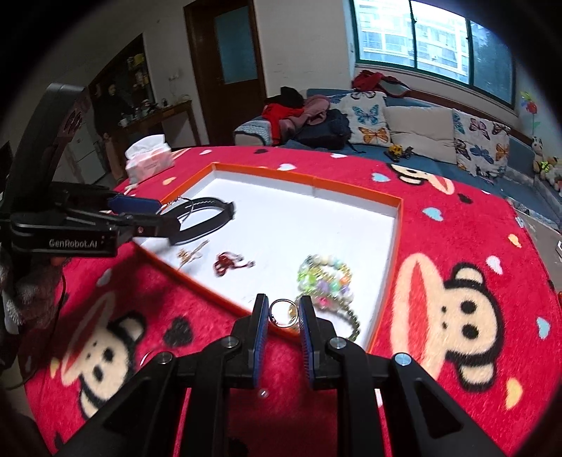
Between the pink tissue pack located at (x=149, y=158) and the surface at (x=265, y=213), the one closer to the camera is the surface at (x=265, y=213).
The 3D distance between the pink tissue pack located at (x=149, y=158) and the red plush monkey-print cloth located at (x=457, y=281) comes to 0.603m.
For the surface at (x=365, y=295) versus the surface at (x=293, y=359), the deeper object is the surface at (x=365, y=295).
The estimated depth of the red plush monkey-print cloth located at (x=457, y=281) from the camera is 0.167m.
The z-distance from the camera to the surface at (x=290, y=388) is 0.132m.
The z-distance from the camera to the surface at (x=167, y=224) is 0.157m.
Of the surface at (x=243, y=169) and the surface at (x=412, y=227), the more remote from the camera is the surface at (x=243, y=169).
